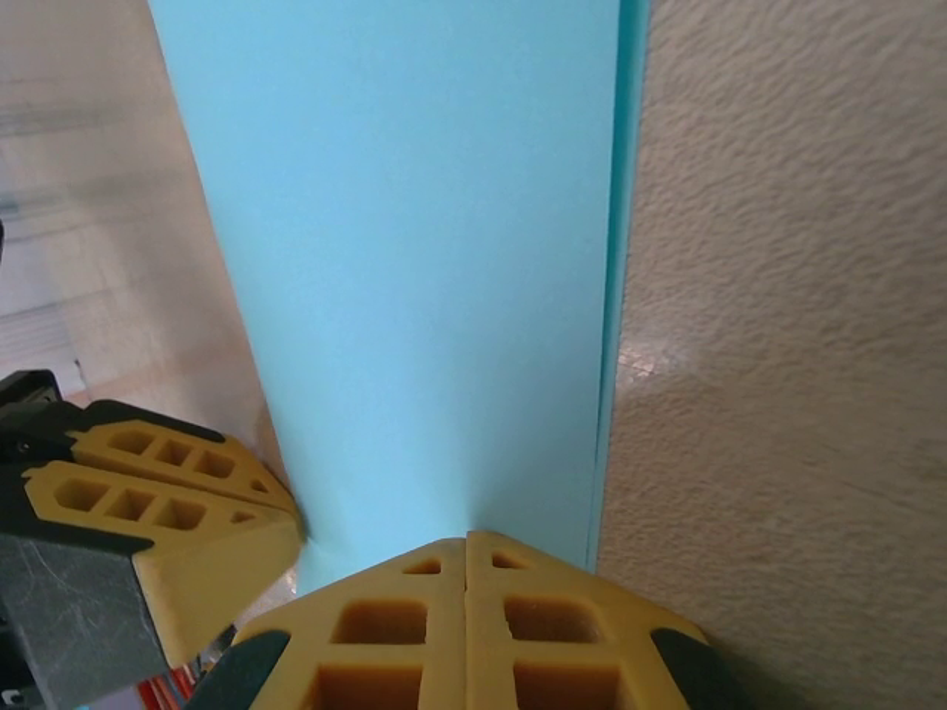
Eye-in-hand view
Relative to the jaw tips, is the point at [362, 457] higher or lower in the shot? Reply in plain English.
The point at [362, 457] is higher in the shot.
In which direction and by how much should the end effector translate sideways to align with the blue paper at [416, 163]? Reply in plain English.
Around 7 millimetres to the left.
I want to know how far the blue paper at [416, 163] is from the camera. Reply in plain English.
That's 70 millimetres.
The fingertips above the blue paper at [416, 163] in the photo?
No.
